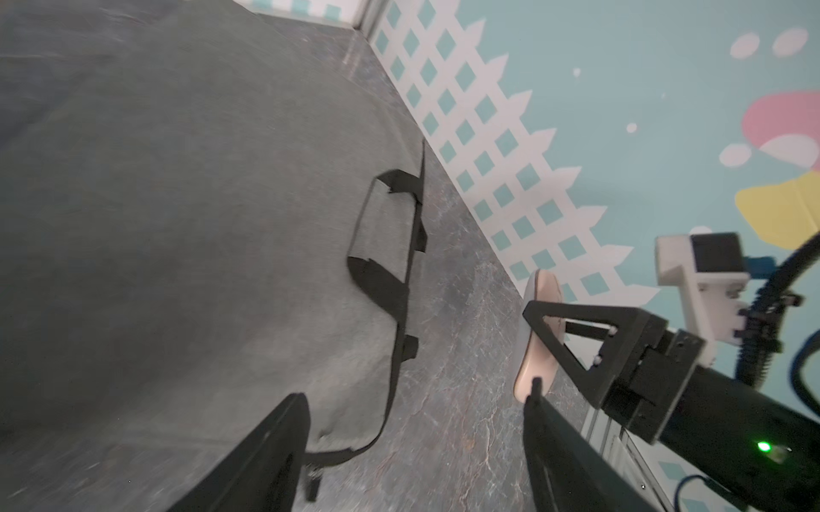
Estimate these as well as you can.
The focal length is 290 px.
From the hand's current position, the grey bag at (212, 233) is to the left.
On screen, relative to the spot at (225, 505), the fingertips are higher.
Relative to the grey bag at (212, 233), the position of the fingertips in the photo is lower.
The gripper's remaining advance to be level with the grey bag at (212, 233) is 14.2 centimeters.
